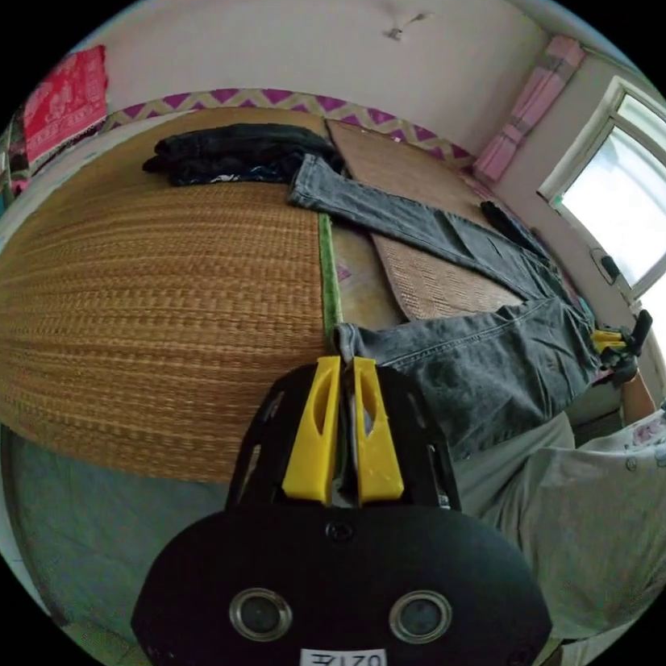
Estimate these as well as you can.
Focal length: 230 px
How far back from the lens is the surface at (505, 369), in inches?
11.5

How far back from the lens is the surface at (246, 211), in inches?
12.7

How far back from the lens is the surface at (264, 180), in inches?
15.1

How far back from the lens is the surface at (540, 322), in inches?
16.1

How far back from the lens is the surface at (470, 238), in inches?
21.1

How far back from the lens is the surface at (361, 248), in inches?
14.7

